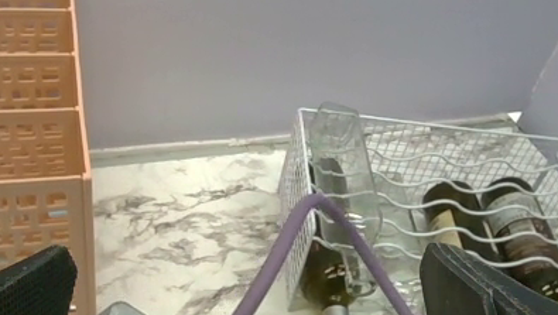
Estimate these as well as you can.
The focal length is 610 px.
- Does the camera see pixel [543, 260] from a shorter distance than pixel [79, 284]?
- no
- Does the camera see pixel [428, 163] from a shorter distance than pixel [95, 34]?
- no
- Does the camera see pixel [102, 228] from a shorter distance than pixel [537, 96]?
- yes
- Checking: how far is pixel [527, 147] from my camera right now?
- 105.5cm
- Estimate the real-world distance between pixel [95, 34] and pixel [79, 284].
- 34.8cm
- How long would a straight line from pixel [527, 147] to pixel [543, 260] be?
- 36.4cm
